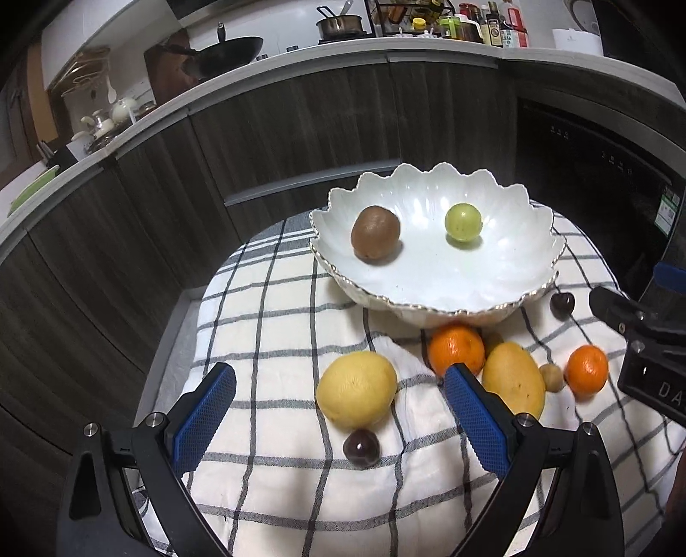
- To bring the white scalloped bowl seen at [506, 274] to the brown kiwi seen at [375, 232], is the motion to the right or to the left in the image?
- Left
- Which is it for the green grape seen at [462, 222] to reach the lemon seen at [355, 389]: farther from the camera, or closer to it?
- Closer
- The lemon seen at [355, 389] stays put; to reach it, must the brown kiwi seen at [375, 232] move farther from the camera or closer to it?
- Closer
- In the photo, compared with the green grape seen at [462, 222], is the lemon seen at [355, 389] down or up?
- Down
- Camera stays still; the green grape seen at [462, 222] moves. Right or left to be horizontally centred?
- Left
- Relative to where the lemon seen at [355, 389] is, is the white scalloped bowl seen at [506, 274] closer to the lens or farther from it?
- Farther
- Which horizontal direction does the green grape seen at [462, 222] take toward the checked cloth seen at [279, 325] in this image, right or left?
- Left
